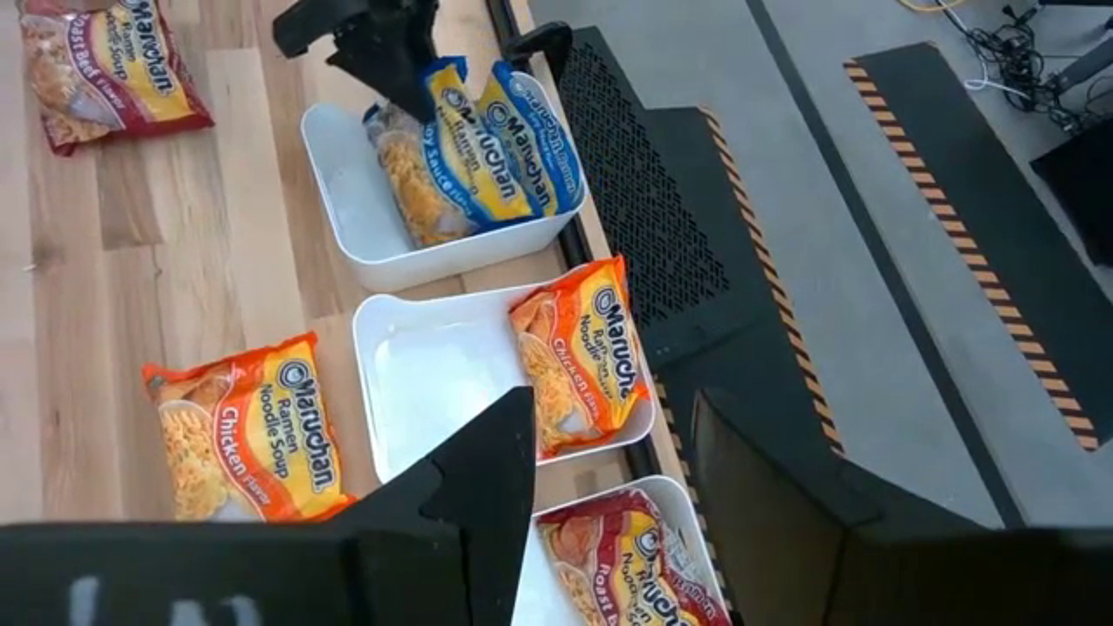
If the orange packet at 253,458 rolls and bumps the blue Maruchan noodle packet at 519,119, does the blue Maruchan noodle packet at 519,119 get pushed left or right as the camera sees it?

right

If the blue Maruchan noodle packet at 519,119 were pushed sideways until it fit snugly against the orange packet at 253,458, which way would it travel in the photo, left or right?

left

